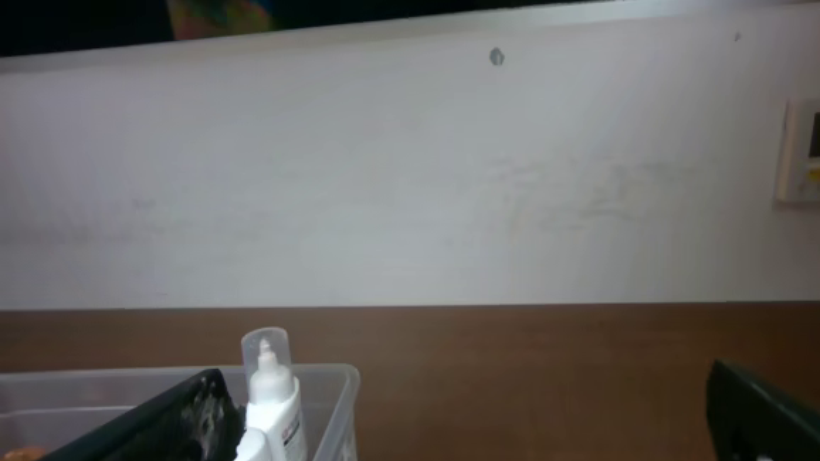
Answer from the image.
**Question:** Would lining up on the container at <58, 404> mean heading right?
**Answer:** No.

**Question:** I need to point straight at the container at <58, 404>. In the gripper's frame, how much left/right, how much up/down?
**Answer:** Left 31.7 centimeters, down 21.4 centimeters.

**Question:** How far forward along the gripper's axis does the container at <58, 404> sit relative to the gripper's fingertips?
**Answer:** Roughly 20.1 centimeters.

